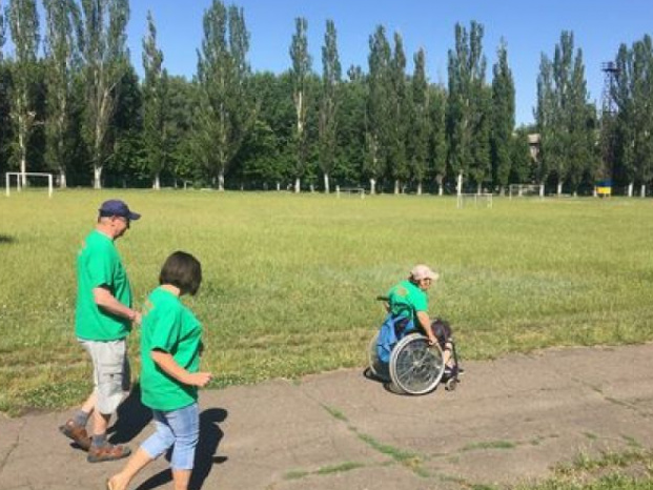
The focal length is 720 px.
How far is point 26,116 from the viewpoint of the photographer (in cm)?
6479

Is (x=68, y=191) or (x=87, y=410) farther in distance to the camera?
(x=68, y=191)

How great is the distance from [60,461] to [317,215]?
3304cm

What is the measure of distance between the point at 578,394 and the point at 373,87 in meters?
74.1

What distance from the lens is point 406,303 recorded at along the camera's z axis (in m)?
6.55

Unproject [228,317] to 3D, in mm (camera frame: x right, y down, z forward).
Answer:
(-1398, 1030, 10318)

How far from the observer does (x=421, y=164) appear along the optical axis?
7824 centimetres

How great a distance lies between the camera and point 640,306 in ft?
39.0

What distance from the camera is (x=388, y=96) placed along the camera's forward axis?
3062 inches

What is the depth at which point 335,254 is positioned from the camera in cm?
1854

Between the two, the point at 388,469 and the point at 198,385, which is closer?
the point at 198,385

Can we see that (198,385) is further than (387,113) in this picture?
No

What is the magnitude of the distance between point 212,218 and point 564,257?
18033 millimetres

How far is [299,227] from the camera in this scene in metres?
28.1

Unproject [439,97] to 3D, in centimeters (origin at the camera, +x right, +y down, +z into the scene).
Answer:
(1247, -1636, 7991)

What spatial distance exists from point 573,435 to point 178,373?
10.5 feet

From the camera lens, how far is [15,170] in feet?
227

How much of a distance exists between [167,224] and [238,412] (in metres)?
22.6

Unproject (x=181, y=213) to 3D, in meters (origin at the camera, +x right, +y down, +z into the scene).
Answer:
(-7.07, -1.51, 35.25)

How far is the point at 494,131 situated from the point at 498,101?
10.9 feet

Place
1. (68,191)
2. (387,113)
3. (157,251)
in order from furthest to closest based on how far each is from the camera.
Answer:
1. (387,113)
2. (68,191)
3. (157,251)

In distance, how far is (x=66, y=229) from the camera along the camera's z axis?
935 inches

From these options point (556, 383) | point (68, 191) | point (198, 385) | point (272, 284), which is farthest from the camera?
point (68, 191)
